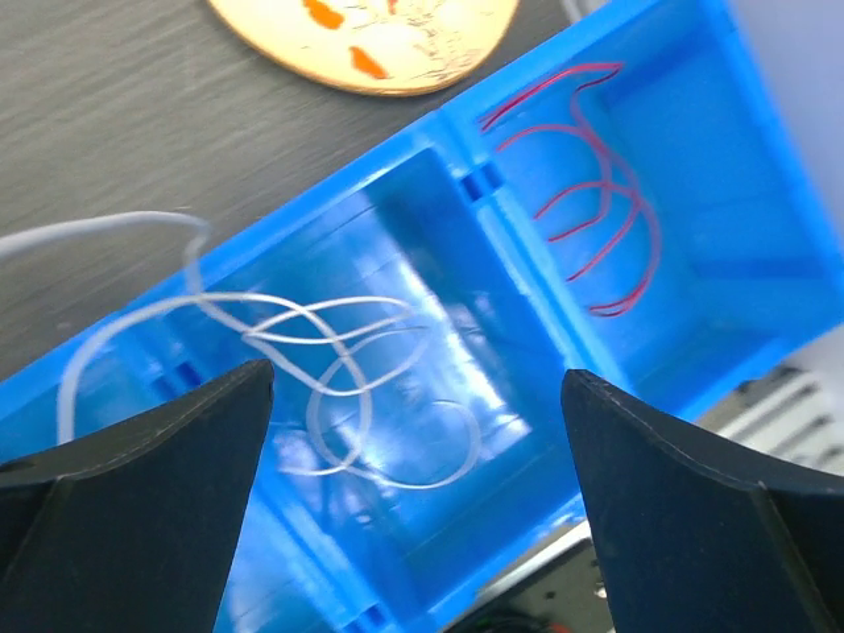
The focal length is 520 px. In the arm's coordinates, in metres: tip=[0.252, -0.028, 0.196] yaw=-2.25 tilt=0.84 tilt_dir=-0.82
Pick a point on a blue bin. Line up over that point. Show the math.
Blue bin: at (426, 224)
Where the gripper would land: (377, 332)
Offset right in the picture ≈ 0.027 m
Offset up in the picture ≈ 0.064 m
Picture right, in the arm's axes = (cos(yaw), sin(yaw)) = (cos(-2.25), sin(-2.25)) = (-0.628, -0.778)
Picture up, in the arm's axes = (-sin(yaw), cos(yaw)) = (0.778, -0.628)
Move = offset right × picture right + offset up × picture up = 0.027 × (-0.628, -0.778) + 0.064 × (0.778, -0.628) = (0.033, -0.061) m
Target = tip + move = (0.252, -0.028) + (0.033, -0.061) = (0.285, -0.089) m
Distance to move = √(0.033² + (-0.061)²) = 0.069 m
Lined up to begin with (within 0.02 m)? 0.069 ≥ 0.02, so no
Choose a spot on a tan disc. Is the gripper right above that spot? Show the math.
Tan disc: at (373, 46)
Where the gripper would land: (377, 332)
Offset right in the picture ≈ -0.004 m
Offset up in the picture ≈ 0.172 m
Picture right, in the arm's axes = (cos(yaw), sin(yaw)) = (cos(-2.25), sin(-2.25)) = (-0.628, -0.778)
Picture up, in the arm's axes = (-sin(yaw), cos(yaw)) = (0.778, -0.628)
Move = offset right × picture right + offset up × picture up = -0.004 × (-0.628, -0.778) + 0.172 × (0.778, -0.628) = (0.136, -0.105) m
Target = tip + move = (0.252, -0.028) + (0.136, -0.105) = (0.388, -0.133) m
Distance to move = √(0.136² + (-0.105)²) = 0.172 m
Lined up (within 0.02 m)? 0.172 ≥ 0.02, so no
